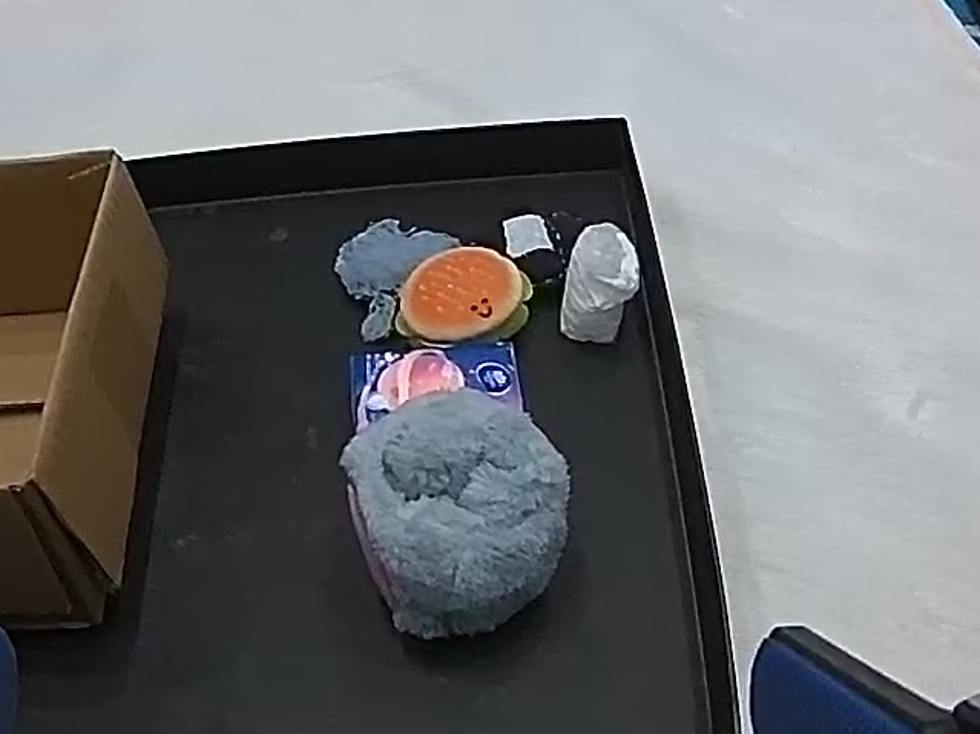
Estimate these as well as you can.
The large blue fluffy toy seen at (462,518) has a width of 7.5 centimetres.
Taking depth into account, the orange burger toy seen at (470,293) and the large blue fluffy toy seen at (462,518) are 14.0 centimetres apart.
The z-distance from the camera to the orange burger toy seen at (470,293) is 49.9 centimetres.
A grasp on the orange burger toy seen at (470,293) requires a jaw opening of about 5.8 centimetres.
